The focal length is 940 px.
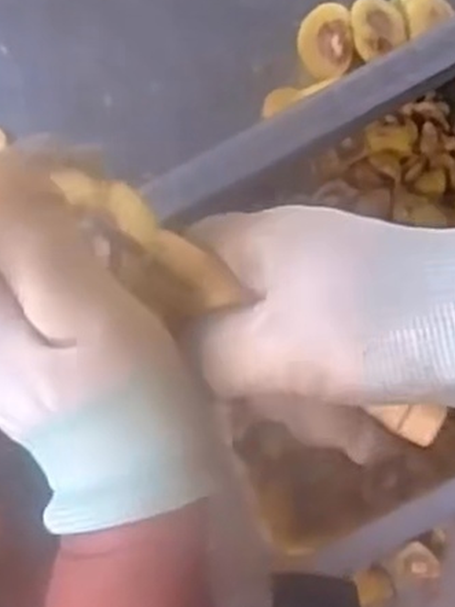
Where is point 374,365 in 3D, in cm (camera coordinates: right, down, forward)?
(4.2, 1.8, 27.4)

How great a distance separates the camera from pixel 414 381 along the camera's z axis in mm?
275

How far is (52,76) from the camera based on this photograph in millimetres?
495

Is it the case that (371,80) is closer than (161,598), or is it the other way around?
(161,598)

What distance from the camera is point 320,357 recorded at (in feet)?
0.922

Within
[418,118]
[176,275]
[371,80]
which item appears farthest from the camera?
[418,118]

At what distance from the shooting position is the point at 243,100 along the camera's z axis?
1.567ft

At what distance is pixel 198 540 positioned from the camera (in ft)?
1.016

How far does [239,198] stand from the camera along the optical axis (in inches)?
27.96

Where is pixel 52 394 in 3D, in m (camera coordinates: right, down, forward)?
(-0.050, 0.026, 0.287)

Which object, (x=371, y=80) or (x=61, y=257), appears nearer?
(x=61, y=257)

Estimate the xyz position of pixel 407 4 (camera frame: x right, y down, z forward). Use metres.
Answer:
(0.093, -0.155, 0.471)

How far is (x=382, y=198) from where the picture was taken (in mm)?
697

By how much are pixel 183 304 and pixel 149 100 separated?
0.657 feet

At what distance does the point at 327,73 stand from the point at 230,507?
0.774ft

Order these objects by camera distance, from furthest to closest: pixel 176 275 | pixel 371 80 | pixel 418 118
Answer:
1. pixel 418 118
2. pixel 371 80
3. pixel 176 275

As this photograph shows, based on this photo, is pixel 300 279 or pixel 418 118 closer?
pixel 300 279

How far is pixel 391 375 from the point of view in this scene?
0.275 metres

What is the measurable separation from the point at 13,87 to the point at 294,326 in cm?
27.7

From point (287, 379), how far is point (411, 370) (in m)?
0.039

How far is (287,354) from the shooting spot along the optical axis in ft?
0.943

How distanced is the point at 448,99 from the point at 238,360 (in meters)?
0.501
